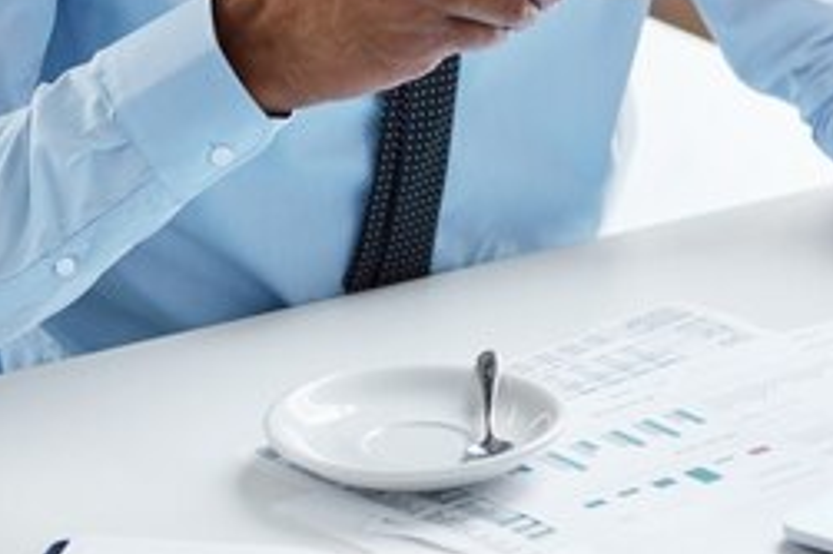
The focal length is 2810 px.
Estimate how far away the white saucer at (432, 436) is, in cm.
140.3
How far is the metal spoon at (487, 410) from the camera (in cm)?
140.0
